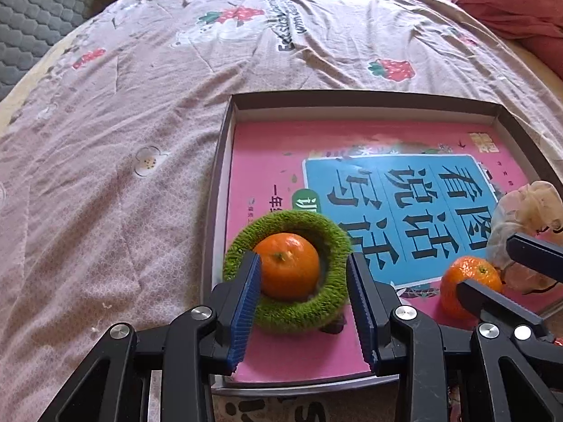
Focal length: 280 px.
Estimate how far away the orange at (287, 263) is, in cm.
15.2
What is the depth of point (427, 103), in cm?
25.8
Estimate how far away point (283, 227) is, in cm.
16.1
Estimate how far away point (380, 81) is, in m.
0.315
